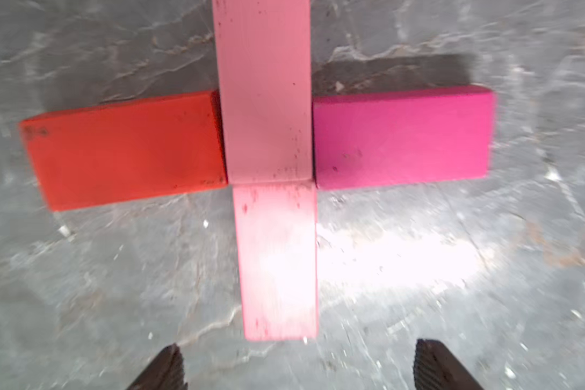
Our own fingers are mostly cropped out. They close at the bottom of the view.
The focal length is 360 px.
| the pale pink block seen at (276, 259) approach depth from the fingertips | 4.0 cm |
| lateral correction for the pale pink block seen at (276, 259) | 0.9 cm left |
